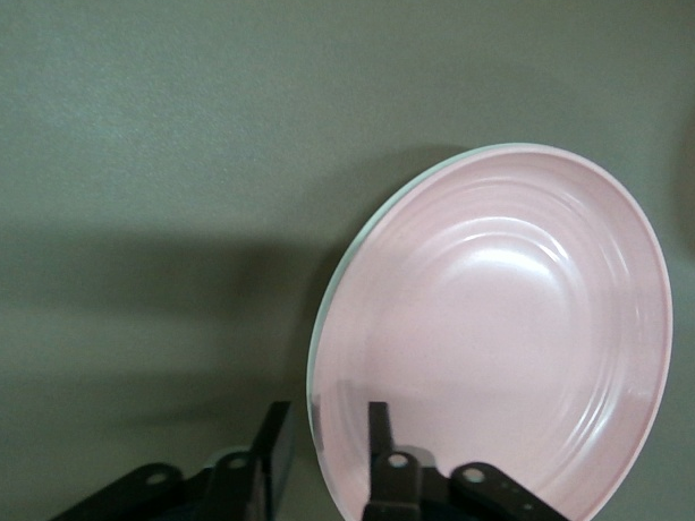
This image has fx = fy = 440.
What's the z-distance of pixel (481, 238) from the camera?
I'd estimate 20.5 centimetres.
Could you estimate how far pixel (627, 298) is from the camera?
I'd say 23.0 centimetres.
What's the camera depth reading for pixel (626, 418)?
That's 23.6 centimetres.
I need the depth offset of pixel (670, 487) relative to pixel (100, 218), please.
13.2 centimetres, approximately.
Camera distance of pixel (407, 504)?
Somewhere near 9.3 centimetres.
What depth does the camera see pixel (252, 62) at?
Somewhere near 17.5 centimetres.
